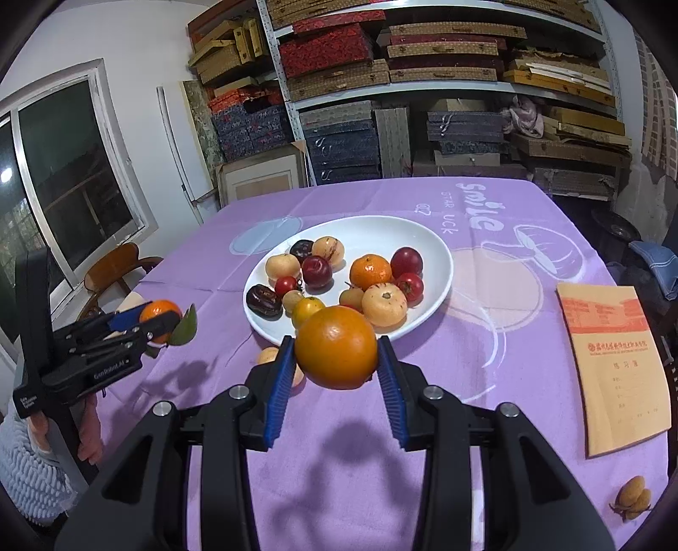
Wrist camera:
From the viewpoint of this photo, point column 498, row 396 is 6.9 inches away.
The photo places point column 491, row 114 at a depth of 36.3 inches.
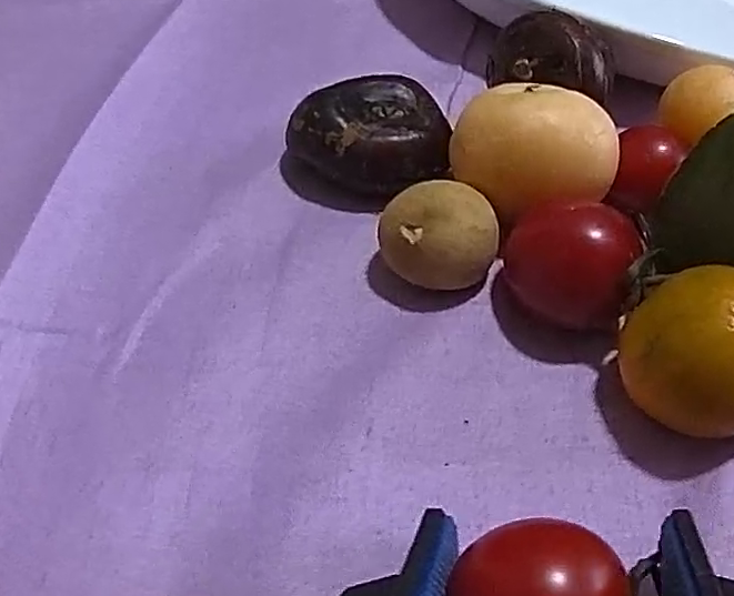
From the viewpoint of this photo, point column 429, row 363 is 6.1 inches away.
The photo places point column 112, row 391 at a depth of 6.0 inches.
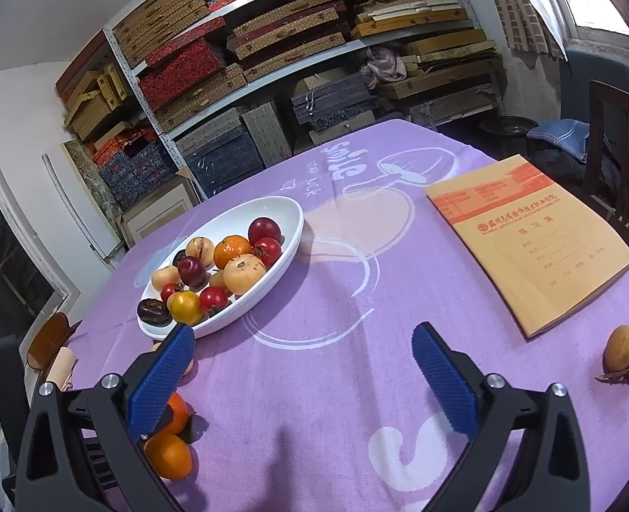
From the viewpoint of this photo, point column 362, row 371 is 6.6 inches away.
The photo places point column 484, row 194 at a depth of 9.4 inches.
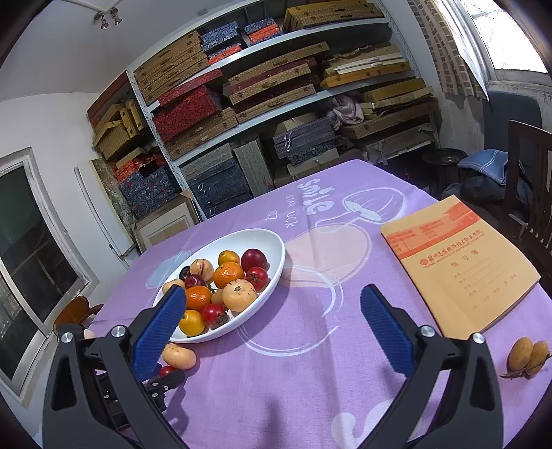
From the viewpoint of this photo, point column 300, row 88 is 43.3 inches away.
The photo places point column 153, row 184 at a depth of 57.9 inches.
